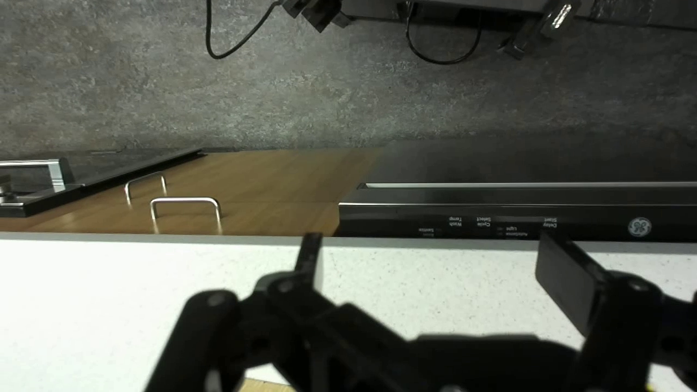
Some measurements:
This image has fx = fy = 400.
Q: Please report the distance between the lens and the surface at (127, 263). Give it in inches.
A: 18.7
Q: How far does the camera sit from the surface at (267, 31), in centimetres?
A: 127.3
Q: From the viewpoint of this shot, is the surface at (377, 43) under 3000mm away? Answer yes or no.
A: yes
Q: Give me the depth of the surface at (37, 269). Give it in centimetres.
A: 50.5
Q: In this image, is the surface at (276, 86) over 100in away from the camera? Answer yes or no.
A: no
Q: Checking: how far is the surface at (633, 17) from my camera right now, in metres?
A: 0.362
